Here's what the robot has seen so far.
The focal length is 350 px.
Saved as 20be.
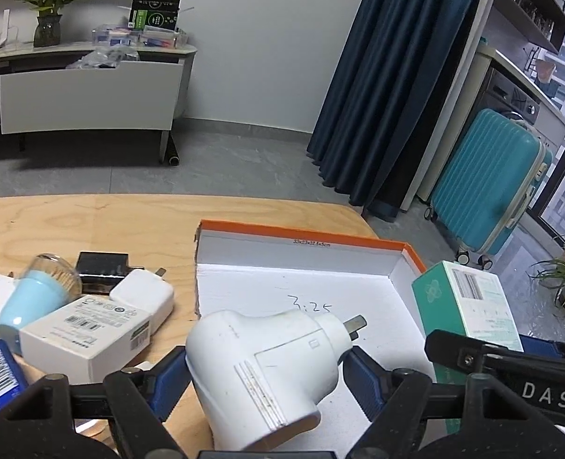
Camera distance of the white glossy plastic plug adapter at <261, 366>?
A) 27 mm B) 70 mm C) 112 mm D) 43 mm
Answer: C) 112 mm
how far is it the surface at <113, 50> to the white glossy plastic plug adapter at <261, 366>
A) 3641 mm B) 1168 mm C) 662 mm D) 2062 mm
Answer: B) 1168 mm
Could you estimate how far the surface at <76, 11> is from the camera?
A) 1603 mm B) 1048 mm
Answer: B) 1048 mm
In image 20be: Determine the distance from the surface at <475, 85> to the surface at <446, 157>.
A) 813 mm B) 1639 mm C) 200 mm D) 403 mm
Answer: D) 403 mm
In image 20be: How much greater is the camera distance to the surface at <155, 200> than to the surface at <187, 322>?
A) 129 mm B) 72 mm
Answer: A) 129 mm
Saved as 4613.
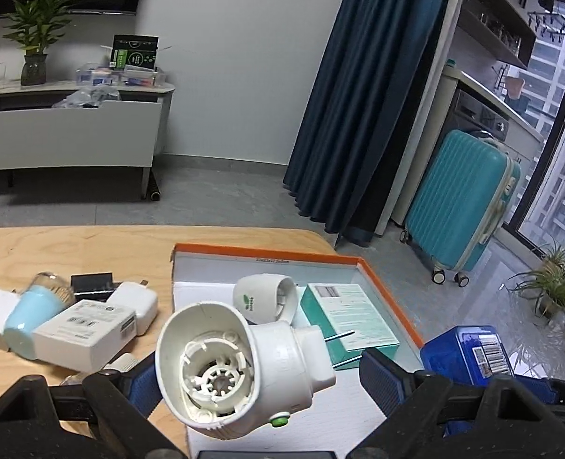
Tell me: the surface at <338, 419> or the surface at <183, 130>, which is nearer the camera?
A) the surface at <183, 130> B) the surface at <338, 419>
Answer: B) the surface at <338, 419>
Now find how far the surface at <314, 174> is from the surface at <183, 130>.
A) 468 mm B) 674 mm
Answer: B) 674 mm
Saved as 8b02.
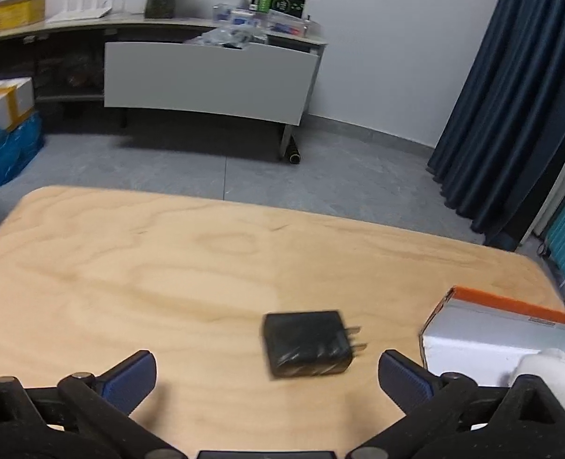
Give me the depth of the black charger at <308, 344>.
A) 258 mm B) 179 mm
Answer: B) 179 mm
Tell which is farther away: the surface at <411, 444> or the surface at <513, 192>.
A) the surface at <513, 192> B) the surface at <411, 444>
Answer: A) the surface at <513, 192>
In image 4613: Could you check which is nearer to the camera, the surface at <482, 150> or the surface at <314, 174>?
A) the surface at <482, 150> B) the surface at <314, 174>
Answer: A) the surface at <482, 150>
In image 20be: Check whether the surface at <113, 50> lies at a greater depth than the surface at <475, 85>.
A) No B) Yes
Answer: A) No
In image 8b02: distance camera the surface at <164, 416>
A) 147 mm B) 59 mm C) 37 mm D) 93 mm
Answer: A) 147 mm
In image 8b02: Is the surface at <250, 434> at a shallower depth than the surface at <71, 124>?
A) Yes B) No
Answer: A) Yes
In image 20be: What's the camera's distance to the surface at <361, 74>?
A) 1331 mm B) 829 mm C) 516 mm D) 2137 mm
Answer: A) 1331 mm
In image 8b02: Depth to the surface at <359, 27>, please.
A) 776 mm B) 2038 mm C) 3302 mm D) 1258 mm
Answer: D) 1258 mm
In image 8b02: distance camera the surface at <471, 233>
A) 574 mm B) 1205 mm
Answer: B) 1205 mm
